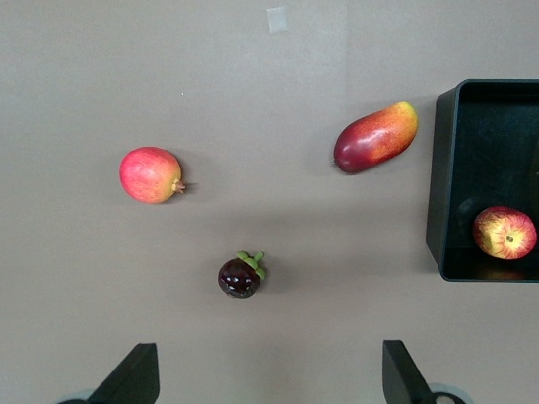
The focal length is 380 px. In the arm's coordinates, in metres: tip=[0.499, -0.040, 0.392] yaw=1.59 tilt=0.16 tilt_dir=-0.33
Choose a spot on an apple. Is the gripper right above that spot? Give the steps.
Apple: at (505, 232)
Going straight down, the gripper lands at: (304, 185)
Gap right in the picture ≈ 0.262 m
Gap up in the picture ≈ -0.052 m
Picture right, in the arm's axes = (cos(yaw), sin(yaw)) = (cos(1.59), sin(1.59)) = (-0.019, 1.000)
Picture up, in the arm's axes = (-sin(yaw), cos(yaw)) = (-1.000, -0.019)
Move = gap right * picture right + gap up * picture up = 0.262 * (-0.019, 1.000) + (-0.052) * (-1.000, -0.019) = (0.047, 0.263) m
Target = tip + move = (0.499, -0.040) + (0.047, 0.263) = (0.546, 0.223) m
Distance to move = sqrt(0.047^2 + 0.263^2) = 0.267 m
Lined up (within 0.02 m)? 0.267 >= 0.02, so no
